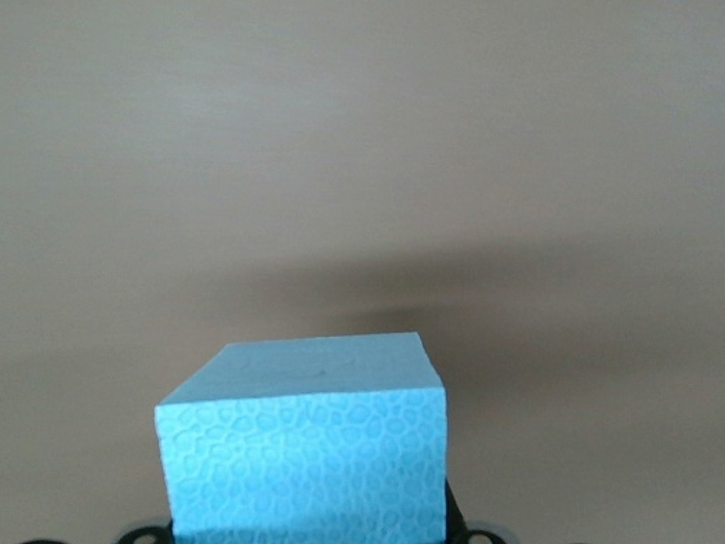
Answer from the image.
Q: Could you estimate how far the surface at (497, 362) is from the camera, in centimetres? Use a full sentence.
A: The range from the camera to the surface at (497, 362) is 33.6 centimetres.
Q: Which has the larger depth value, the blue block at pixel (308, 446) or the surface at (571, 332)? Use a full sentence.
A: Seen from the camera, of the blue block at pixel (308, 446) and the surface at (571, 332) the further one is the surface at (571, 332).
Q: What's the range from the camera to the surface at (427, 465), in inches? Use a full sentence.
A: Seen from the camera, the surface at (427, 465) lies at a depth of 4.5 inches.
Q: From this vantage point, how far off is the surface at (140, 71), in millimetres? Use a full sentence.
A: The range from the camera to the surface at (140, 71) is 288 millimetres.
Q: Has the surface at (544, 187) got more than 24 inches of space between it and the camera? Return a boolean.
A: False
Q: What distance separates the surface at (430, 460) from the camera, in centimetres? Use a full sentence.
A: The depth of the surface at (430, 460) is 11.4 centimetres.
